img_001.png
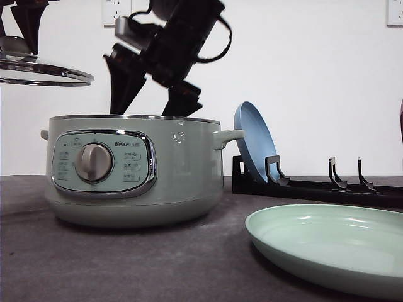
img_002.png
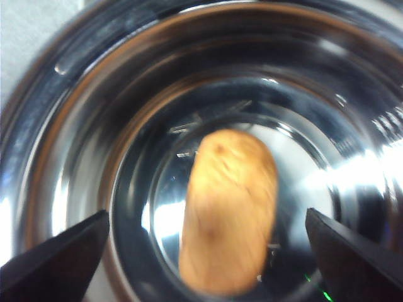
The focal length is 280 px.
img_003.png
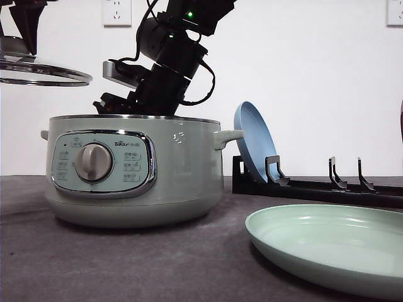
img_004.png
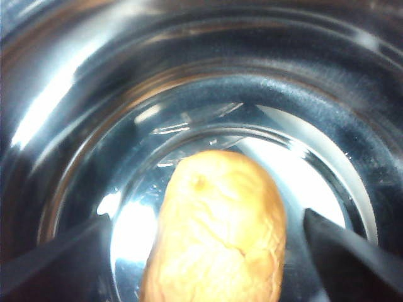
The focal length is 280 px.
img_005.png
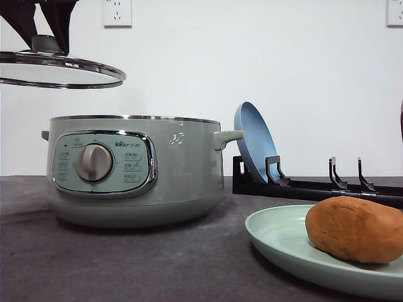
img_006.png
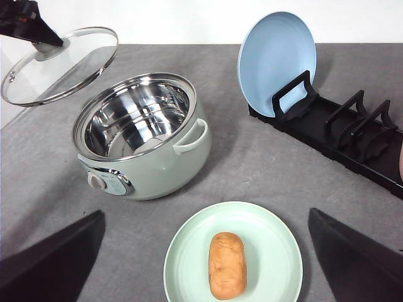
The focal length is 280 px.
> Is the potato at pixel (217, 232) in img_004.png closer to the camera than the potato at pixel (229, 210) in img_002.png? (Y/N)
Y
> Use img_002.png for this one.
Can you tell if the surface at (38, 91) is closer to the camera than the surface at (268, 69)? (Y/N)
Y
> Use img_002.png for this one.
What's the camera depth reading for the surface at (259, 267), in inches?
5.8 in
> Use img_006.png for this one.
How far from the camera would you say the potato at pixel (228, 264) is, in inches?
15.1 in
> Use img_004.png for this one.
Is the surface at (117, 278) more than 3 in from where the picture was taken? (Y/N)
Y
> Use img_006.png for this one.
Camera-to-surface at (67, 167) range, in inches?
26.5 in
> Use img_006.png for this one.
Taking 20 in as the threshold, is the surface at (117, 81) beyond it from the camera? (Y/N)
Y
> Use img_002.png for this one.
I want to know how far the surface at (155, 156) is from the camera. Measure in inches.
8.2 in
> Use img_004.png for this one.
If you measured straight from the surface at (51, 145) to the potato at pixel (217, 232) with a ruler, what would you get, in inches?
3.1 in
